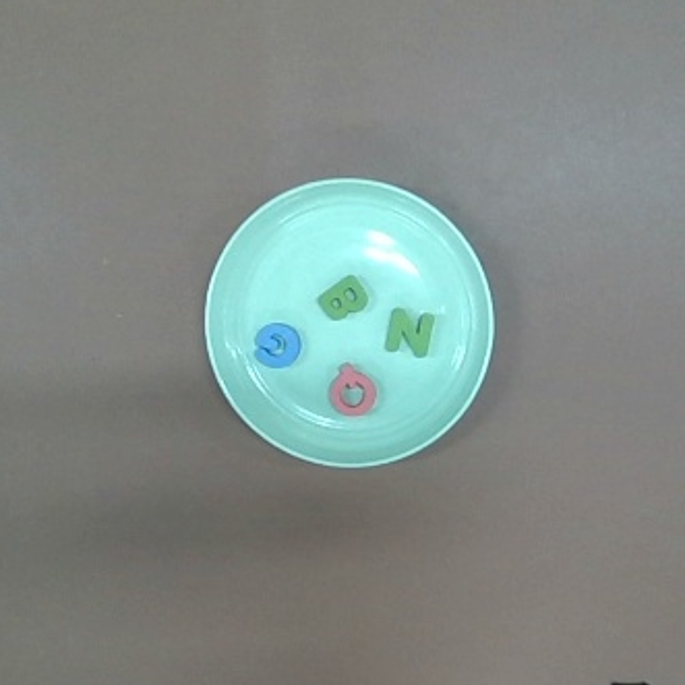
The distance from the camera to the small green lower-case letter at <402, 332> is 57.0 cm.
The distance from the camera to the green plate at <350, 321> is 57.1 cm.
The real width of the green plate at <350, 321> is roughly 19.7 cm.
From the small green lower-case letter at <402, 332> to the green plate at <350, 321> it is 3.8 cm.
